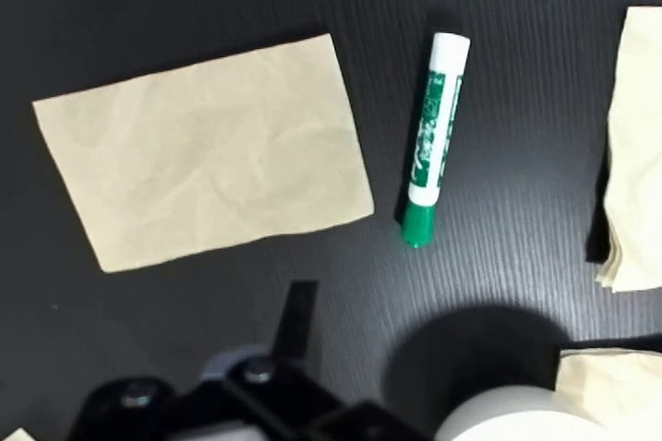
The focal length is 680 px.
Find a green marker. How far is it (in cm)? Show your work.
Location: (448, 52)
Opposite edges: (416, 246), (452, 34)
Size in pixels = √((452 - 416)² + (246 - 34)²) = 215 px
Actual size ≈ 11.9 cm
Distance = focal length × actual size / size in pixels = 680 × 11.9 / 215 = 37.6 cm
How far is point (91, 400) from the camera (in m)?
0.11
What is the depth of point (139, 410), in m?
0.10
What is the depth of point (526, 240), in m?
0.41
